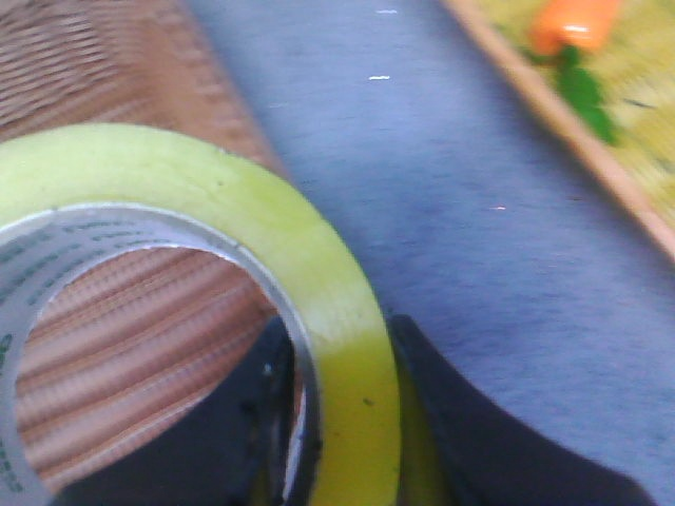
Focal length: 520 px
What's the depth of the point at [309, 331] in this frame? 3.8 in
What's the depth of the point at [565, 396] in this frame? 10.9 in
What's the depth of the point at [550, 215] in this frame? 12.1 in
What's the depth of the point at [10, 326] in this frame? 5.0 in
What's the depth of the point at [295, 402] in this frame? 4.4 in
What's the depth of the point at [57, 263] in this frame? 4.8 in
